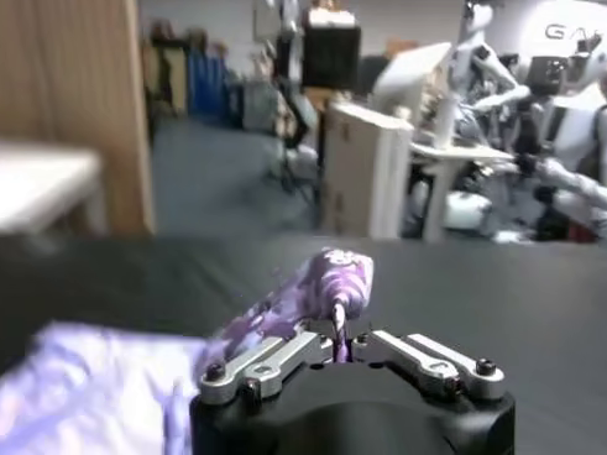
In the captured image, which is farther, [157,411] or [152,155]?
[152,155]

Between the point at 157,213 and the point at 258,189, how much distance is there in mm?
961

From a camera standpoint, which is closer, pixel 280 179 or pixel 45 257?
pixel 45 257

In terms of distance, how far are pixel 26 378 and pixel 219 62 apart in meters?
7.077

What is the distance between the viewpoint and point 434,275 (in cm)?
53.2

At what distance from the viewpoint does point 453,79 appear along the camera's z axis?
2.712m

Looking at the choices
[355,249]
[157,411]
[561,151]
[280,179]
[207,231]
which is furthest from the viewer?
[280,179]

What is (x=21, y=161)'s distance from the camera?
3.027 feet

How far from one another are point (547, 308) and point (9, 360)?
55.1cm

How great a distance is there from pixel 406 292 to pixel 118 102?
859mm

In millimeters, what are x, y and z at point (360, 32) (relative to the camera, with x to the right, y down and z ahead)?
(289, -982, 2034)

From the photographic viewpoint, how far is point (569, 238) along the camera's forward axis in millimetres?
1975

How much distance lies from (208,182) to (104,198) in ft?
8.382

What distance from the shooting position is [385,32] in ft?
20.264

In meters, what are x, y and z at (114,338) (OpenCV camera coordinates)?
(-0.166, 0.097, 0.363)

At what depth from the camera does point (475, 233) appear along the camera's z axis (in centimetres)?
291.8

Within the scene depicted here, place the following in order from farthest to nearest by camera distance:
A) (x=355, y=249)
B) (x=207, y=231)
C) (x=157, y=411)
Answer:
(x=207, y=231), (x=355, y=249), (x=157, y=411)

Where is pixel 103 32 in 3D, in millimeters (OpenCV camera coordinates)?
(-468, -456, 967)

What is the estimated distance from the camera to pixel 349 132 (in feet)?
5.105

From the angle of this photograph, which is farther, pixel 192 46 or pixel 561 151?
pixel 192 46

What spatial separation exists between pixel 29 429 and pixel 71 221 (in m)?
0.974

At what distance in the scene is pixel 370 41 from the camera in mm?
6202

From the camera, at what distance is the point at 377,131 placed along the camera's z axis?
127.0cm
